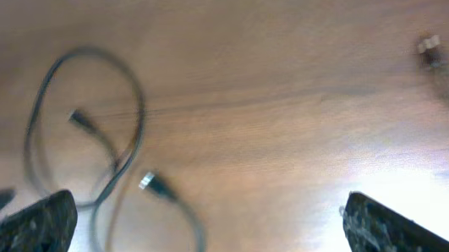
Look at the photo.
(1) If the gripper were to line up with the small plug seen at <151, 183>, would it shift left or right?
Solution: Left, no doubt.
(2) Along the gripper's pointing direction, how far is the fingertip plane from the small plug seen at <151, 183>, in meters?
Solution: 0.225 meters in the pointing direction.
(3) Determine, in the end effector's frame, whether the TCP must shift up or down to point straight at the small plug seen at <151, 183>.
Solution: It's down.
